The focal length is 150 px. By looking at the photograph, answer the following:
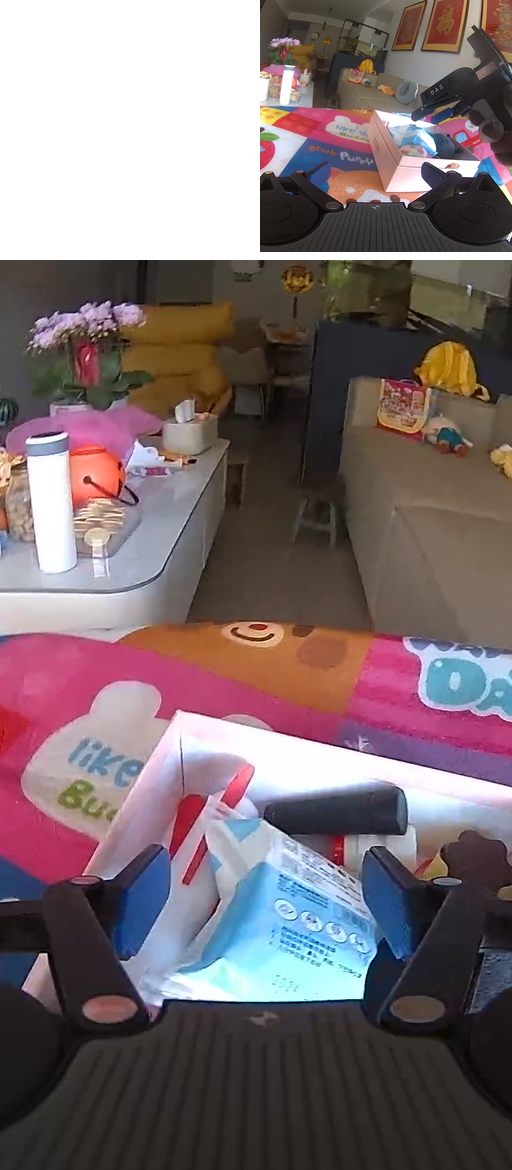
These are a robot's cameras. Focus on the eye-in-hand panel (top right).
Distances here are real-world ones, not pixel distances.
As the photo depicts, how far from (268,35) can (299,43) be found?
286.2 centimetres

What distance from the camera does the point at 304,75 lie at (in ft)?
4.236

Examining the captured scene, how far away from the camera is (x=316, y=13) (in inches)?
149.27

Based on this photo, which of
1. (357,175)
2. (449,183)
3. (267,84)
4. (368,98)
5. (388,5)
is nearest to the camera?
(449,183)

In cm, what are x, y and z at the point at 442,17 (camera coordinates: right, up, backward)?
(81.4, 149.7, -149.1)

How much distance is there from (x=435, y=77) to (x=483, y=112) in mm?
1708

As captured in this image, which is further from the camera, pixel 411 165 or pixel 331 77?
pixel 331 77

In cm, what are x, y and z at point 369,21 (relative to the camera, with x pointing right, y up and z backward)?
(-42.0, 301.1, -335.4)

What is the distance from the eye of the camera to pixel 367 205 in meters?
0.060

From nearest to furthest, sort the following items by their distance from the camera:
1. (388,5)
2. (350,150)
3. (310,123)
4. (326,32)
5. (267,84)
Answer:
(350,150) → (310,123) → (267,84) → (388,5) → (326,32)

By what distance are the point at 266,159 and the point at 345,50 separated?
112.12 inches

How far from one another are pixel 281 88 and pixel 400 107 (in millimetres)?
1066

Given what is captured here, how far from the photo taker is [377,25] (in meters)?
3.378

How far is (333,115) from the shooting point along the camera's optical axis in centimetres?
40.4

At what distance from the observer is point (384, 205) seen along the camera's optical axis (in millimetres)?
61

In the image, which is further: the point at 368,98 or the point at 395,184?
the point at 368,98

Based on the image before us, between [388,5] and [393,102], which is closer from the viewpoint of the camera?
[393,102]

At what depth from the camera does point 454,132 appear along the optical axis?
1.446ft

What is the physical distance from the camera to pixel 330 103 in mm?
1896

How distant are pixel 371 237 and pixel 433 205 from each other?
0.037 meters

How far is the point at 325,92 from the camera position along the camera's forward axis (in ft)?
8.877

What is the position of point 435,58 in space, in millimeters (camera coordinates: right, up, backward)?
(662, 883, -1665)

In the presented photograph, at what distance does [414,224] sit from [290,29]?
664.0 cm
